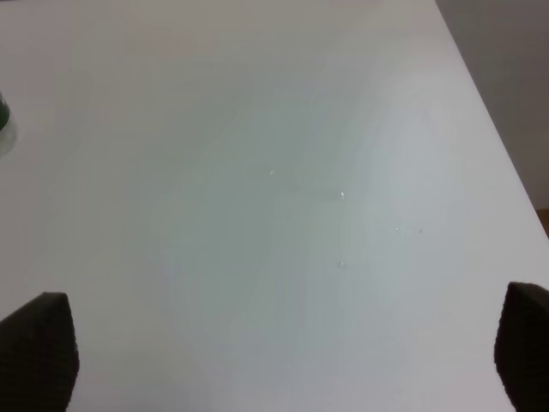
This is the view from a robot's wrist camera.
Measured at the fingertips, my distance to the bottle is 40.8 cm.
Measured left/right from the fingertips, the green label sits 21.7 cm left.
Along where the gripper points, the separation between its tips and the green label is 34.1 cm.
